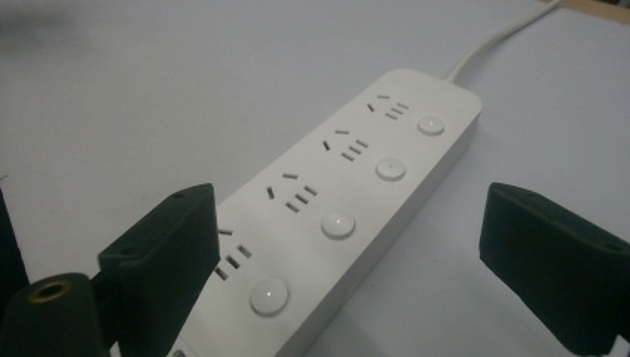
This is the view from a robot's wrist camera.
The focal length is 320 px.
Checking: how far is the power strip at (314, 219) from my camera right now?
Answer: Around 14.7 cm.
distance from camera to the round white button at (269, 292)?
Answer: Around 12.4 cm.
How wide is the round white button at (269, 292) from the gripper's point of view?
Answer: Around 1.4 cm.
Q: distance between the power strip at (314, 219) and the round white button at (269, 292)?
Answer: Around 3.8 cm.
